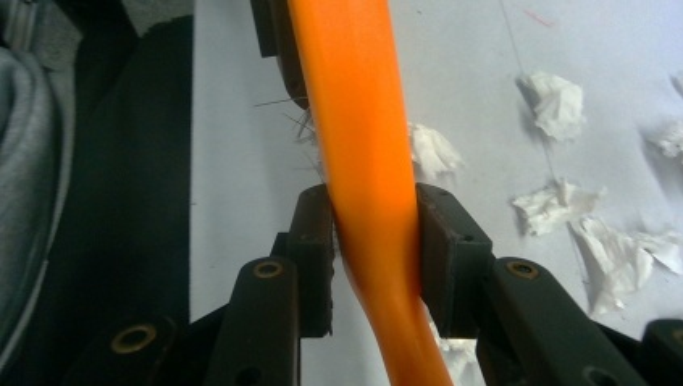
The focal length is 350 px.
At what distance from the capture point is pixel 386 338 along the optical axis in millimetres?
92

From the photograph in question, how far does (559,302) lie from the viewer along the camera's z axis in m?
0.06

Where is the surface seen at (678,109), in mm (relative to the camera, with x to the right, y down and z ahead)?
(188, -47, 195)

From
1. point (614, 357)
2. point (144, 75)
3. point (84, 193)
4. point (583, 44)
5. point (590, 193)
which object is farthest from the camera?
point (144, 75)

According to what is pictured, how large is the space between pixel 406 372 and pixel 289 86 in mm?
90

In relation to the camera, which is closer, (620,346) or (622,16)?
(620,346)

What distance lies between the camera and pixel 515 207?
18.5cm

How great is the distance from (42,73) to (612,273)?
444mm

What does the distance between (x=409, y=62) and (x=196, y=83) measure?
0.13 m

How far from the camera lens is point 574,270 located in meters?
0.17

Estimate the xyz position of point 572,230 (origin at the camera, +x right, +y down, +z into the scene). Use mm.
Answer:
(118, 19, 179)

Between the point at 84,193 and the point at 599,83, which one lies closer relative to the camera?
the point at 599,83

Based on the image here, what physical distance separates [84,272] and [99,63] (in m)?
0.21

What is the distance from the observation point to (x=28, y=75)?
0.960ft

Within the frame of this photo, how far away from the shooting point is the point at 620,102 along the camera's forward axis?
0.20m

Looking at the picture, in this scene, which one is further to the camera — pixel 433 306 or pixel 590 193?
pixel 590 193

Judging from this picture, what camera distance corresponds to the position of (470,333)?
7.7 cm

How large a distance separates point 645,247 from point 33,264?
0.39 meters

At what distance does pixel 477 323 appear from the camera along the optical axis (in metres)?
0.08

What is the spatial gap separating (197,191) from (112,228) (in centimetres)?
11.9

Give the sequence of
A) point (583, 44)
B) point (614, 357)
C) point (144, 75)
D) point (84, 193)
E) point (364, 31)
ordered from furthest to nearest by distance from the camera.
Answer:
point (144, 75)
point (84, 193)
point (583, 44)
point (364, 31)
point (614, 357)

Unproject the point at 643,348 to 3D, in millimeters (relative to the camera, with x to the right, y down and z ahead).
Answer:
(49, 25, 56)

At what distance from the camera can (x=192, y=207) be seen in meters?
0.20
